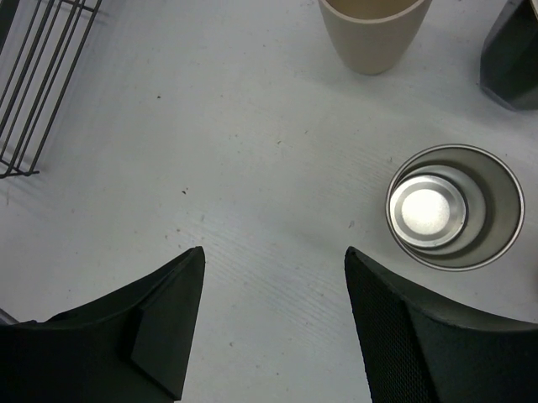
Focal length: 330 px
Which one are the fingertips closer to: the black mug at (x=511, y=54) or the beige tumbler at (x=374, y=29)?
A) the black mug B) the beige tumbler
B
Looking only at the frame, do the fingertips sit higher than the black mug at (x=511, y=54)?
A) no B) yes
A
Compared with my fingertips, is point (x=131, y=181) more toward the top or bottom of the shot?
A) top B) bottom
A
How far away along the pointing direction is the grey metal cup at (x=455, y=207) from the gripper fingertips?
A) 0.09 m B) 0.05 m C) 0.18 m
A
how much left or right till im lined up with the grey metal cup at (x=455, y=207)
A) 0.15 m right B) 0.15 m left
A
